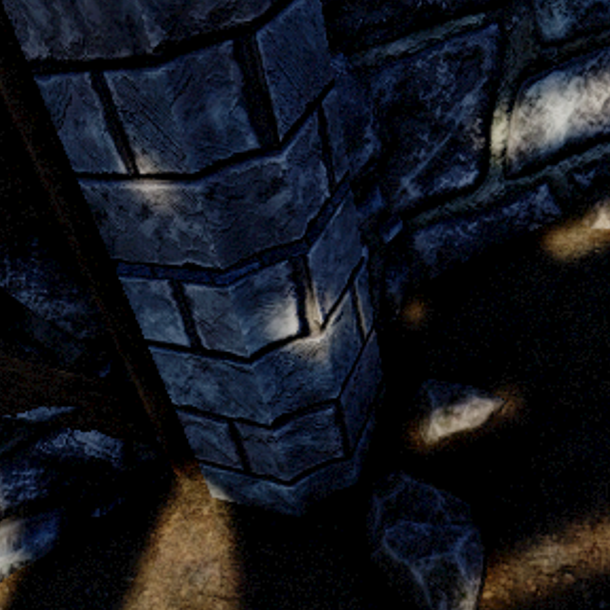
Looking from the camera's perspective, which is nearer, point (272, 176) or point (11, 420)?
point (272, 176)

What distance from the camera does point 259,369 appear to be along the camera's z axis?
1714mm

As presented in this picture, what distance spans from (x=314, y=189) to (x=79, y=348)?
91cm

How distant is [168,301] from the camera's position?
166 cm

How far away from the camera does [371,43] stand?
2.01 meters

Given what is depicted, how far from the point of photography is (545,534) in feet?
5.98

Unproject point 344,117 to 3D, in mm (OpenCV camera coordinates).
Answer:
(110, -563, 2021)

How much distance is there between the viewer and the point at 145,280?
1.65m

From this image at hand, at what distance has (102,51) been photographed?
49.4 inches

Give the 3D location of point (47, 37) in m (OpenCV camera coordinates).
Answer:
(-0.51, -0.53, 1.28)

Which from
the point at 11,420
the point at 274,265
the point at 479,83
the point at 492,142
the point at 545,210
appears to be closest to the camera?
the point at 274,265

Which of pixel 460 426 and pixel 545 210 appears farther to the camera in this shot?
pixel 545 210

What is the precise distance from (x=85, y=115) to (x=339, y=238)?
0.71 meters

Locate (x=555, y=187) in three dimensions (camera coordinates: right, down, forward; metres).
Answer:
(0.92, -0.44, 2.59)

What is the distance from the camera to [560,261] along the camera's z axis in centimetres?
247

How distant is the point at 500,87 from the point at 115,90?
1.43m

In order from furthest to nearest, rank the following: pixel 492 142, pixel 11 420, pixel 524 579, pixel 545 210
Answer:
1. pixel 545 210
2. pixel 492 142
3. pixel 11 420
4. pixel 524 579

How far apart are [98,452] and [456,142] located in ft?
5.15

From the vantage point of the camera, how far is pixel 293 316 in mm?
1680

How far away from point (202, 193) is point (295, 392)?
0.65 meters

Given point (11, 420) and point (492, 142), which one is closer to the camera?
point (11, 420)

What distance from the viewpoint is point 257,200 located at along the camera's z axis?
1.47 m

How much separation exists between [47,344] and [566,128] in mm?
1908
